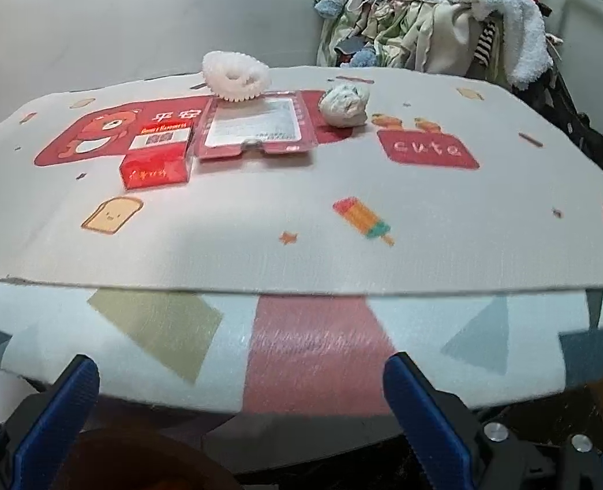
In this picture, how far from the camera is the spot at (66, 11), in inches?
Around 32.5 in.
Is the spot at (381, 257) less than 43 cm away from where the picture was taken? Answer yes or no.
Yes.
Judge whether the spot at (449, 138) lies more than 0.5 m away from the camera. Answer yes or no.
No.
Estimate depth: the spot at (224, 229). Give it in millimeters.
Around 231 mm.
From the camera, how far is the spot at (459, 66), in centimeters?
Around 71.8 cm.
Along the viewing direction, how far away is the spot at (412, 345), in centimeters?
Around 17.0 cm.
